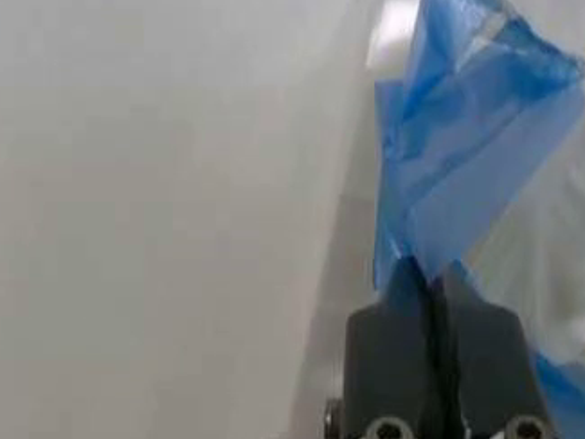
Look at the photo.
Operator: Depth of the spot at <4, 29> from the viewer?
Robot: 35 cm
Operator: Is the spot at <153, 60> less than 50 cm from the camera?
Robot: Yes
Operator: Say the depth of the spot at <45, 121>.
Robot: 36 cm
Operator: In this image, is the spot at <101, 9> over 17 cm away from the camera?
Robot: Yes
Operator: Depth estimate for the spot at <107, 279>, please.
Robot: 39 cm
